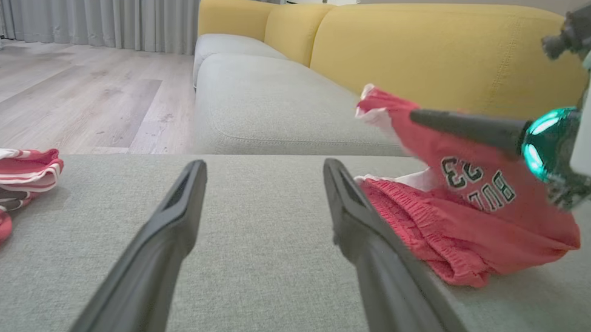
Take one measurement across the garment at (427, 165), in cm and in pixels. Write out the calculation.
Physical size: about 19.8 cm
Edges: (361, 98), (526, 267)
Size in the image = sqrt((526 - 361)^2 + (267 - 98)^2) = 236 px
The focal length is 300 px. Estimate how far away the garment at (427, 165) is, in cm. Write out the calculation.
Distance from the camera = focal length * physical size / size in the image = 300 * 19.8 / 236 = 25.2 cm
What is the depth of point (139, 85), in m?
2.067
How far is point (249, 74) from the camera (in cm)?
102.0
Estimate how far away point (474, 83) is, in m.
0.679
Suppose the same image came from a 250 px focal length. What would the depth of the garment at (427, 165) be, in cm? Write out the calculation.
Distance from the camera = focal length * physical size / size in the image = 250 * 19.8 / 236 = 21.0 cm
